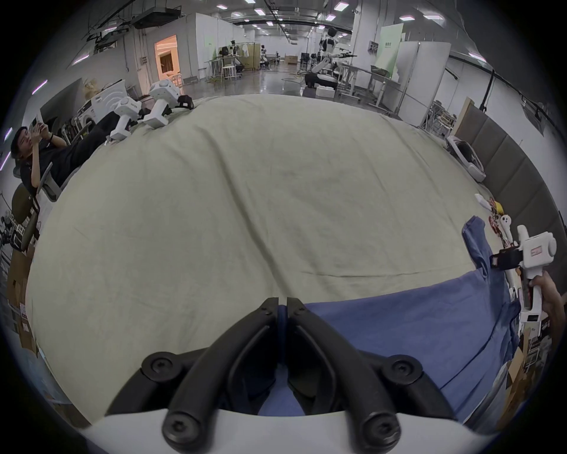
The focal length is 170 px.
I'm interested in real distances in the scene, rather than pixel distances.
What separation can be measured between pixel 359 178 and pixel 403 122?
2.476 ft

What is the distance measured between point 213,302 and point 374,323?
174 millimetres

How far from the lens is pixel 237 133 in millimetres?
360

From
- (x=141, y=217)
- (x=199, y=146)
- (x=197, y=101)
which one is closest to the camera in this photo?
(x=141, y=217)

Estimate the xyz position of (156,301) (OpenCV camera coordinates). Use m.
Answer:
(-0.148, 0.087, 0.148)

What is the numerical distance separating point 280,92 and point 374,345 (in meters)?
3.669

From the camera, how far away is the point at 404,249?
21.0 centimetres

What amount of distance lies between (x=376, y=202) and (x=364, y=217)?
1.86 inches

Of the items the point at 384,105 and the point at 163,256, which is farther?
the point at 384,105

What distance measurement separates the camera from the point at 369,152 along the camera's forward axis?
1.170ft

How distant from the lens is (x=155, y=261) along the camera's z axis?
0.175 m

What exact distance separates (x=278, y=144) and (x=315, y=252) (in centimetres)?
25.1

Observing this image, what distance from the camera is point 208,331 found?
14.1 centimetres

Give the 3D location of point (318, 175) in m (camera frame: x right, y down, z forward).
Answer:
(0.061, -0.092, 0.281)

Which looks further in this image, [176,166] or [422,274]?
[176,166]

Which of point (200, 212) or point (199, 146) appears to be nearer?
point (200, 212)

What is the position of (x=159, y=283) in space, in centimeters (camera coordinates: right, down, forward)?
(-15.0, 6.8, 16.1)

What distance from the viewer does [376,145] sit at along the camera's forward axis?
1.273 feet

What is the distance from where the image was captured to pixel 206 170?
0.273 metres

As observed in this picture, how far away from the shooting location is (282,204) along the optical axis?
0.237 m

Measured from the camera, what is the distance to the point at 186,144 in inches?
13.18

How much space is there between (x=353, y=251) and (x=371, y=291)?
56 millimetres

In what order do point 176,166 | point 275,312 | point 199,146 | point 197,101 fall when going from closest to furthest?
point 275,312 → point 176,166 → point 199,146 → point 197,101
